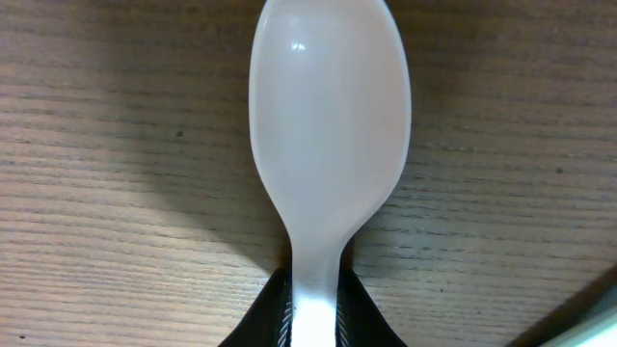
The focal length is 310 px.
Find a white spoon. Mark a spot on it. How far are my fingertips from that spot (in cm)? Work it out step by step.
Where the fingertips would meet: at (307, 285), depth ~ 9.5 cm
White spoon: at (331, 92), depth ~ 6.5 cm
Forward = object depth - fingertip depth = 6.5 - 9.5 = -3.0 cm
Right of the fingertips ~ 0.5 cm
Down from the fingertips ~ -5.1 cm
Straight-line distance = sqrt(forward**2 + right**2 + down**2) = sqrt((-3.0)**2 + 0.5**2 + (-5.1)**2) = 5.9 cm
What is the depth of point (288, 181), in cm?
7.7
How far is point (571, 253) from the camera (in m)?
0.088
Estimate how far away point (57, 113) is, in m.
0.073
